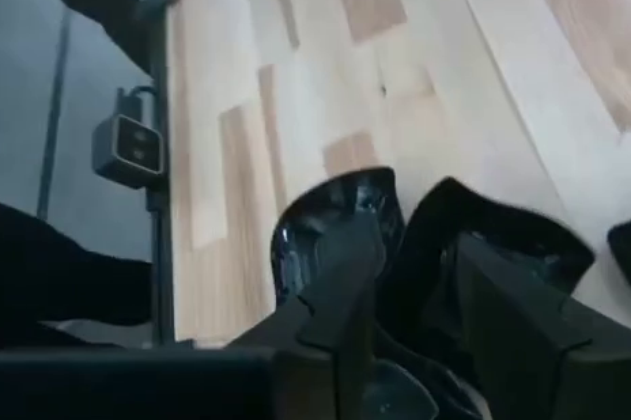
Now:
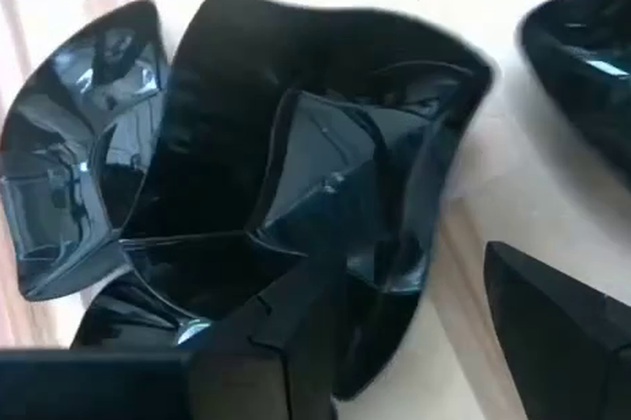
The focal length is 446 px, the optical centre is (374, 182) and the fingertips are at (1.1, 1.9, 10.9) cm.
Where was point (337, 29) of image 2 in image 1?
[510, 216]
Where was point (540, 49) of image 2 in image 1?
[620, 248]
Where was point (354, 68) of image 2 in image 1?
[517, 237]
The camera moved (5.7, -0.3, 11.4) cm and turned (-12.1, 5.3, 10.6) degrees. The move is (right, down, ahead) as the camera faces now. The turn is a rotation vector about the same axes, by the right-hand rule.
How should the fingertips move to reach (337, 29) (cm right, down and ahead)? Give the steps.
Same point in image 1: (510, 216)
Lens distortion: small
Corrected for the turn = (510, 216) rotated by (12.1, -5.3, -10.6) degrees = (463, 101)
Disparity in x = 463 - 337 = 126 px
Pixels from centre = 463 - 374 = 89 px
Depth = (focal length · move right - pixels from centre · move ahead) / disparity = (446 · 5.7 - 89 · 11.4) / 126 = (2542.2 - 1014.6) / 126 = 1527.6 / 126 = 12.1 cm
Right of the camera = (x - centre x) · depth / focal length = (337 - 374) · 12.1 / 446 = -1.0 cm
Down from the camera = (y - centre y) · depth / focal length = (29 - 182) · 12.1 / 446 = -4.2 cm
From the fingertips = (right, down, depth) - fingertips = (-1.0, -4.2, 12.1) - (1.1, 1.9, 10.9) = (-2.1, -6.1, 1.2) cm
Would closing now pinch that exact spot? no
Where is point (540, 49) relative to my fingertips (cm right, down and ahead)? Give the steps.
Same point in image 1: (620, 248)
Lens distortion: small
Corrected for the turn = (620, 248) rotated by (12.1, -5.3, -10.6) degrees = (568, 112)
Disparity in y = 112 - 49 = 63 px
Pixels from centre = 112 - 182 = -70 px
Depth = (focal length · move down - pixels from centre · move ahead) / disparity = (446 · (-0.3) - (-70) · 11.4) / 63 = (-133.8 - (-798)) / 63 = 664.2 / 63 = 10.5 cm
Right of the camera = (x - centre x) · depth / focal length = (540 - 374) · 10.5 / 446 = 3.9 cm
Down from the camera = (y - centre y) · depth / focal length = (49 - 182) · 10.5 / 446 = -3.1 cm
From the fingertips = (right, down, depth) - fingertips = (3.9, -3.1, 10.5) - (1.1, 1.9, 10.9) = (2.8, -5.0, -0.4) cm
Would closing now pinch that exact spot? no
